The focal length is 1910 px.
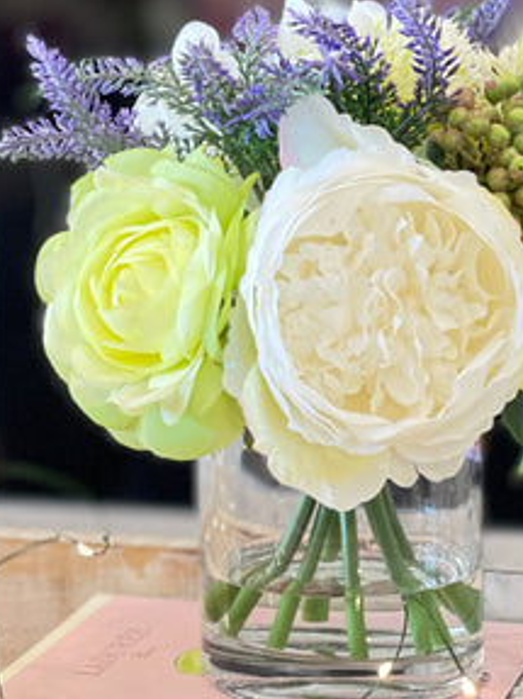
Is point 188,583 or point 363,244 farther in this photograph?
point 188,583

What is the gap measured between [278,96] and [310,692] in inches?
9.1

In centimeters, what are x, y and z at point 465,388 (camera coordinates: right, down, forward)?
(7, 1, 65)

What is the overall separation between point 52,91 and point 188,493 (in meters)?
2.00

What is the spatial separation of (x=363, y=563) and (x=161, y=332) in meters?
0.14

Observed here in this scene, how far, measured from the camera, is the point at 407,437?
66 cm

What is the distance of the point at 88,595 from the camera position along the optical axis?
94cm

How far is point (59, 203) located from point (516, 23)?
70 centimetres

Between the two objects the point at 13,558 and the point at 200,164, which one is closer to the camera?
the point at 200,164

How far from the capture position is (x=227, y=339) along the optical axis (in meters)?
0.69

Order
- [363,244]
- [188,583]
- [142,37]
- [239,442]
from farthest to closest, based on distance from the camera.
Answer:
[142,37] → [188,583] → [239,442] → [363,244]

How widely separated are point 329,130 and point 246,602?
0.20m

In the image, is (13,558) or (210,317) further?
(13,558)

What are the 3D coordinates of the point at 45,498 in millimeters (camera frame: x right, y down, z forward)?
(-338, 232, 3003)

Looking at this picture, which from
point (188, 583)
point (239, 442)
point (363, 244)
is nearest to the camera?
point (363, 244)

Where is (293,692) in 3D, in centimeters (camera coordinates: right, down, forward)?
(1, 14, 75)

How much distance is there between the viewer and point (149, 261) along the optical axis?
0.69 meters

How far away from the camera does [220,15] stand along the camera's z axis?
106 inches

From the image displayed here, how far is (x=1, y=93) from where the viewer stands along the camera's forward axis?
109 inches

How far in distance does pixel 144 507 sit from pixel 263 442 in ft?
6.86

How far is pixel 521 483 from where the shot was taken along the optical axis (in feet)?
8.33

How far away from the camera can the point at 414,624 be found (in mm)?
757

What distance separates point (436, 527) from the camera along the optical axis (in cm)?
77
